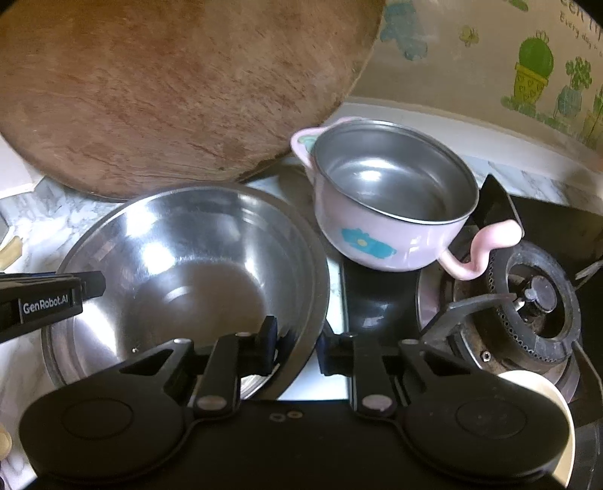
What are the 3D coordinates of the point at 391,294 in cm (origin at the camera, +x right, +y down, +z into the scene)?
(7.1, 2.8, 20.3)

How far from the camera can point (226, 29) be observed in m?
0.143

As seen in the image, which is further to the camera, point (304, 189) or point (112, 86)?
point (304, 189)

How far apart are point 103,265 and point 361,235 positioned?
17.5 centimetres

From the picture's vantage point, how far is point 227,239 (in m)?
0.191

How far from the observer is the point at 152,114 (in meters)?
0.189

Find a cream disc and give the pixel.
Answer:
(540, 381)

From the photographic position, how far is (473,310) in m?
0.138

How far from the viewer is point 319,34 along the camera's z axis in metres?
0.153

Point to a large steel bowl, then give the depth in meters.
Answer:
(189, 264), 0.193 meters

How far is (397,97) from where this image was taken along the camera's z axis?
0.300m

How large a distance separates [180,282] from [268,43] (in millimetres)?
184

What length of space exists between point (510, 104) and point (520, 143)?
7.4cm

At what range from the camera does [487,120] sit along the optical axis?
0.992 ft

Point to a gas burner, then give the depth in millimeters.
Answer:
(528,302), 155 millimeters

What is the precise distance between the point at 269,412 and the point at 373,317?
5.86 inches

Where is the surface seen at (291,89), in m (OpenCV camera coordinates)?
(-0.004, -0.131, 0.191)

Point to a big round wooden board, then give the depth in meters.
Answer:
(170, 87), 0.172 meters

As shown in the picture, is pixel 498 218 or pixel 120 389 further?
pixel 498 218

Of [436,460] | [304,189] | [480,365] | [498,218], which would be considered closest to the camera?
[436,460]

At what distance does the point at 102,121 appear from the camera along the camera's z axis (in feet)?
0.588
